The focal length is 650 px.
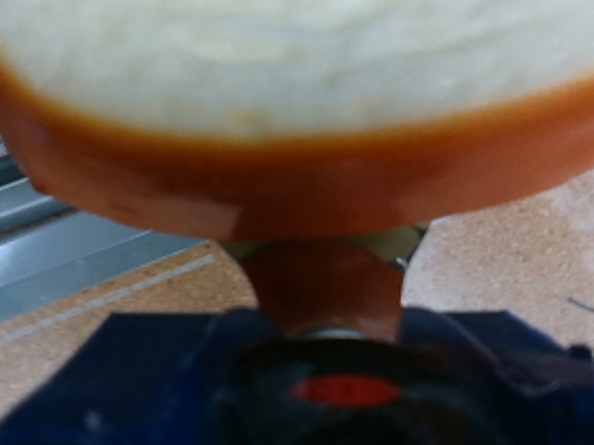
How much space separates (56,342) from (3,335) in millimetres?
21

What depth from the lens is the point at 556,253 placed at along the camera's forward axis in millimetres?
279

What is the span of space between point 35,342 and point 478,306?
0.180 m

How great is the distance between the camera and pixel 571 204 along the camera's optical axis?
282mm

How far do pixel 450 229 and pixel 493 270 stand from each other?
0.025 meters

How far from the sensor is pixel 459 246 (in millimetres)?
276

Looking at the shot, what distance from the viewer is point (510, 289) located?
0.902ft

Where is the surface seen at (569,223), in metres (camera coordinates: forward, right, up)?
(0.281, 0.117, 0.000)

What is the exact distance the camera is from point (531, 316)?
0.898 feet

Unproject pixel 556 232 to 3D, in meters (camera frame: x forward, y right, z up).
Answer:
(0.280, 0.112, -0.004)

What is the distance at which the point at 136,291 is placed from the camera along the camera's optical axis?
26.2cm

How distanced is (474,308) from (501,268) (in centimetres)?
2.1

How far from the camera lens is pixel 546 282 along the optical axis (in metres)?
0.276

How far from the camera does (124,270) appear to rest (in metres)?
0.200

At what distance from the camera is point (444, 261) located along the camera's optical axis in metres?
0.274

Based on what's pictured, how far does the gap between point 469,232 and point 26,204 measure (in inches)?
6.96

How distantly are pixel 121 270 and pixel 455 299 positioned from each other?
0.141 m

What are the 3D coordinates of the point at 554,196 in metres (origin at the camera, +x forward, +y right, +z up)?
(0.282, 0.112, 0.011)
